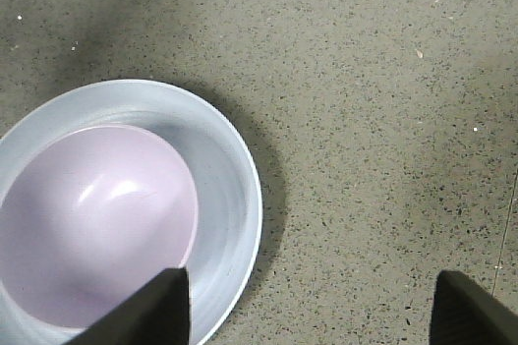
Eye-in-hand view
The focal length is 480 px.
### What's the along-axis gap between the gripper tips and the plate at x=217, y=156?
25.1 cm from the fingertips.

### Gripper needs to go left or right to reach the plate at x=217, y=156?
Pretty sure it's left.

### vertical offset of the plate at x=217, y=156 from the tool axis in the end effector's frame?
Shift 4.3 cm down.

